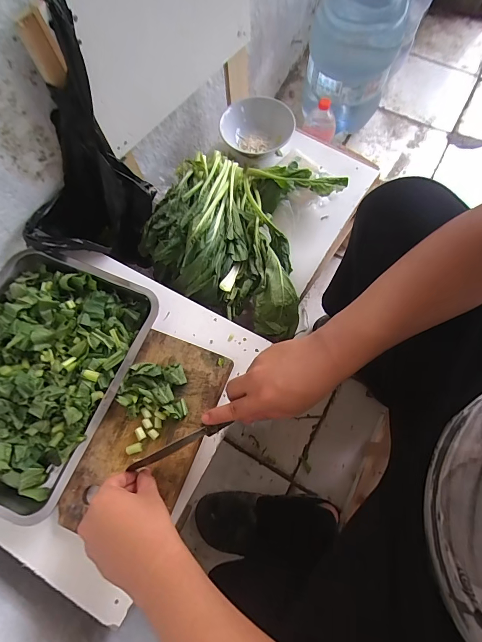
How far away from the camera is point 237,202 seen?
65.1cm

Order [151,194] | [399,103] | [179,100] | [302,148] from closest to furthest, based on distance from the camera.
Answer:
[151,194] < [302,148] < [179,100] < [399,103]

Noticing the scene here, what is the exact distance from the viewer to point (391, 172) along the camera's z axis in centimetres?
101.3

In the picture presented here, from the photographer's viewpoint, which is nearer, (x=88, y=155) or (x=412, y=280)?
(x=412, y=280)

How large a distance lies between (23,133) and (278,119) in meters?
0.490

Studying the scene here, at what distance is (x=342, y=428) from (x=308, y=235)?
45.7 cm

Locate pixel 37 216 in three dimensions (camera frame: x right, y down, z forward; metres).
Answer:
(-0.320, -0.164, 0.524)

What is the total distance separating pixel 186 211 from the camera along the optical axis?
626 millimetres

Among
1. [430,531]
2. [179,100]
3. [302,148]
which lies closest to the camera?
[430,531]

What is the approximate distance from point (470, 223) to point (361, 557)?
570 millimetres

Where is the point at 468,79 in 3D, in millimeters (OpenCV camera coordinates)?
(740, -787, 1087)

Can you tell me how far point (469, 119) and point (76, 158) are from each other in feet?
3.723

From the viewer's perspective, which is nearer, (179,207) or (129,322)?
(129,322)

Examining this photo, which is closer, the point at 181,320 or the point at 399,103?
the point at 181,320

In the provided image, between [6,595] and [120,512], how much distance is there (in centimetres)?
26.1

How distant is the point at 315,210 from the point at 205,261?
0.819ft

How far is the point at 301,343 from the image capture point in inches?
15.61

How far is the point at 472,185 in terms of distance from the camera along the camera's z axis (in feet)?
3.130

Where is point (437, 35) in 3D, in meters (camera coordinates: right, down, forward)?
(0.611, -0.888, 1.036)

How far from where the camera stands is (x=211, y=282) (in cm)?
58.7

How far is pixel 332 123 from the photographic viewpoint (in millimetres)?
935

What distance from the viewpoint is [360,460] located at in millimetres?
749

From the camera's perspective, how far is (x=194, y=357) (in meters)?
0.501
